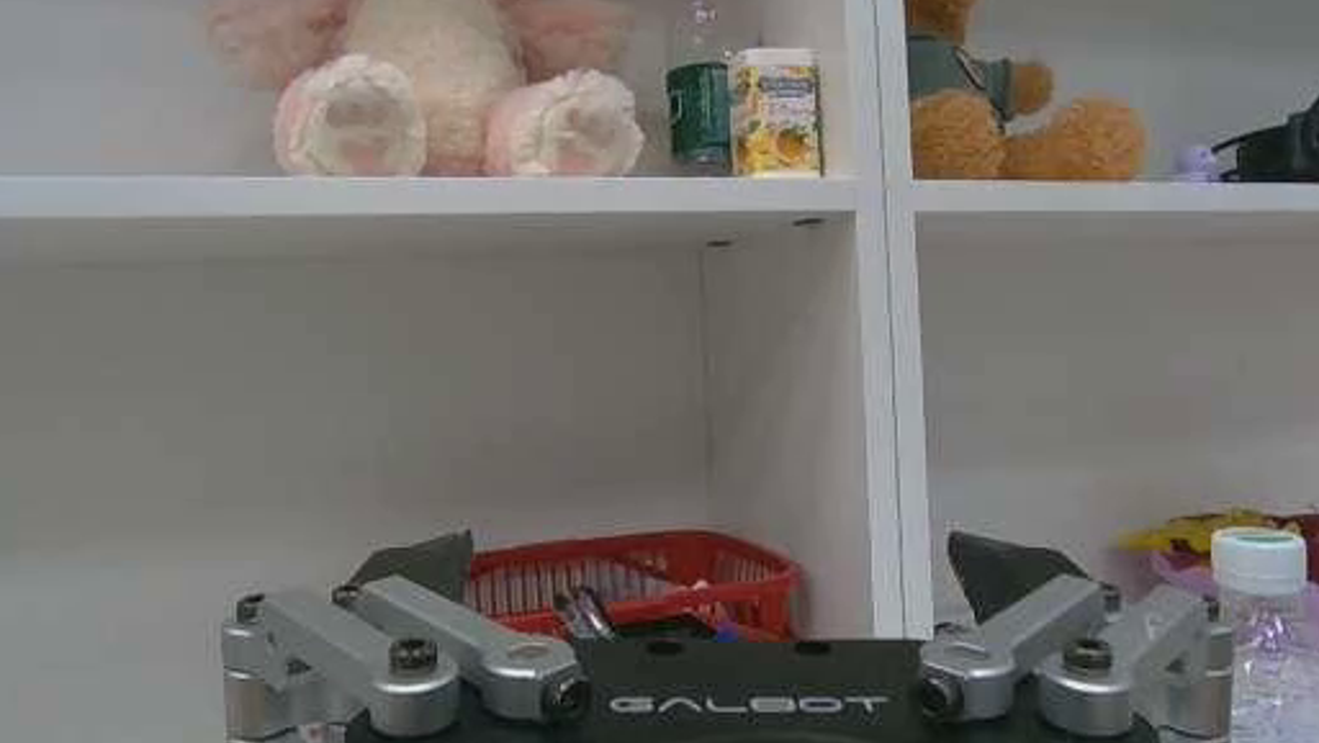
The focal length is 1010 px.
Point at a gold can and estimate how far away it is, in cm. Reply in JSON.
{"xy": [775, 80], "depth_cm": 57.6}
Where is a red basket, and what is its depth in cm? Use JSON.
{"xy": [667, 564], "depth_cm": 75.2}
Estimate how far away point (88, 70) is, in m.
0.65
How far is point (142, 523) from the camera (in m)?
0.65
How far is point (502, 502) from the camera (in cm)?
72.8
